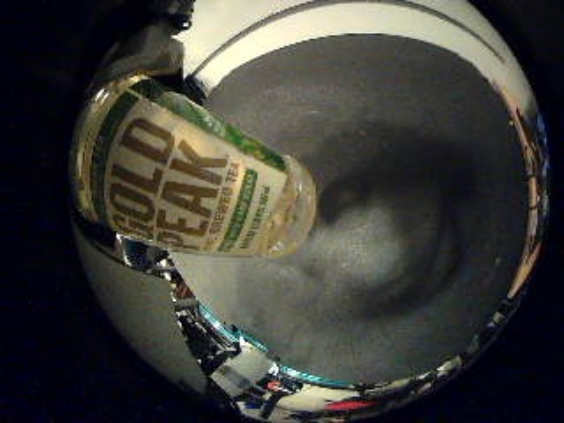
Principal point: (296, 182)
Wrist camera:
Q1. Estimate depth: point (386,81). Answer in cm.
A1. 19.9 cm

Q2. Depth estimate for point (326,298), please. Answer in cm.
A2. 13.4 cm

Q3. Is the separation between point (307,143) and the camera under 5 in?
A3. No

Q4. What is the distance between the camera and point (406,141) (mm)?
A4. 160 mm

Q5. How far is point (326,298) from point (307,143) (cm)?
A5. 22.6 cm

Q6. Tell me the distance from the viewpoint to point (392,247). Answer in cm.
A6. 13.0 cm

